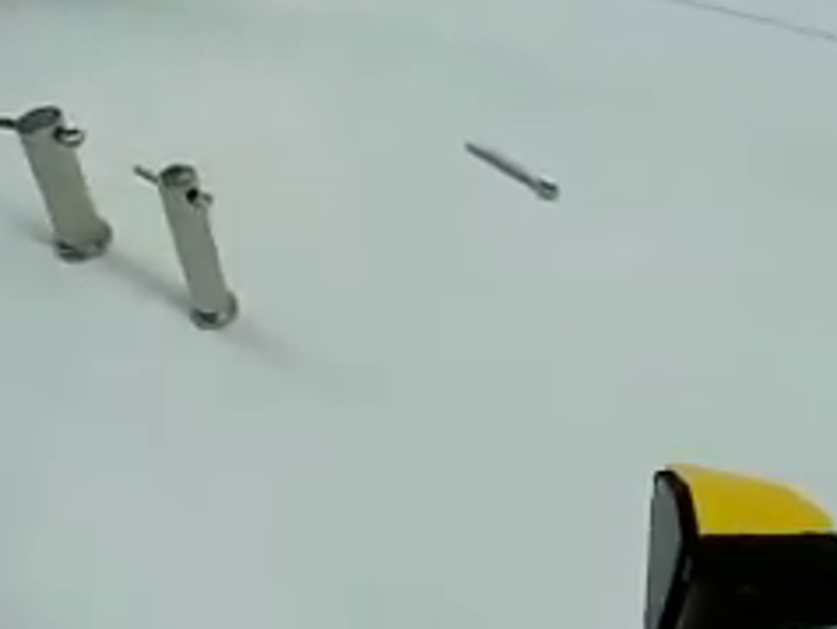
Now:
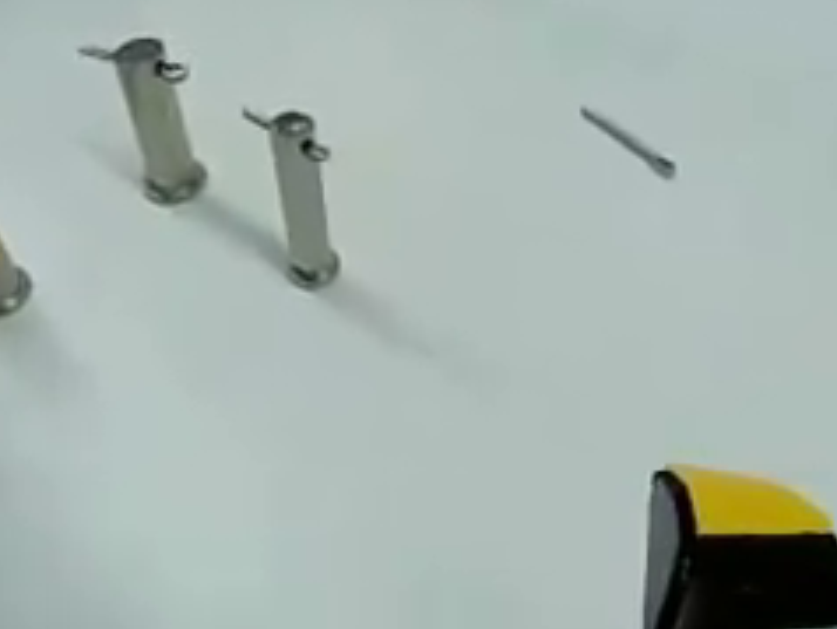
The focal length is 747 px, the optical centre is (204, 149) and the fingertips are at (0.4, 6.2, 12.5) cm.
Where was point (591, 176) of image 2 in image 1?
[481, 205]
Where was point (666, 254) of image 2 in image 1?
[559, 274]
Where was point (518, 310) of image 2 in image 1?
[412, 335]
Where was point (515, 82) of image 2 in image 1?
[402, 123]
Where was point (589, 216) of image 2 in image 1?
[478, 242]
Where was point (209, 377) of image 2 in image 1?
[120, 418]
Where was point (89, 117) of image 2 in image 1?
out of view
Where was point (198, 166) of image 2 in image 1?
[103, 224]
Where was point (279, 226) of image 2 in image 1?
[178, 273]
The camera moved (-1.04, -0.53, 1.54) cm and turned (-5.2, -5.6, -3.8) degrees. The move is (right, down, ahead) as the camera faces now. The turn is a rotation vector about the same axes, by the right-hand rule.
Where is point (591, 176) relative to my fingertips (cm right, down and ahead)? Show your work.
Match in image 1: (481, 205)
Lens distortion: too large to triangulate
Estimated depth ≈ 26.3 cm
Right of the camera ≈ 15.0 cm
Down from the camera ≈ 1.0 cm
From the fingertips = (right, down, depth) − fingertips = (15.0, 1.0, 26.3) − (0.4, 6.2, 12.5) = (14.6, -5.2, 13.8) cm
If I closed now, would that point be between the fingertips? no
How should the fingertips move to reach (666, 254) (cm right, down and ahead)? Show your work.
Match in image 1: (559, 274)
Lens distortion: too large to triangulate
Estimated depth ≈ 22.5 cm
Right of the camera ≈ 16.2 cm
Down from the camera ≈ 3.7 cm
From the fingertips = (right, down, depth) − fingertips = (16.2, 3.7, 22.5) − (0.4, 6.2, 12.5) = (15.8, -2.5, 10.0) cm
If I closed now, would that point be between the fingertips? no
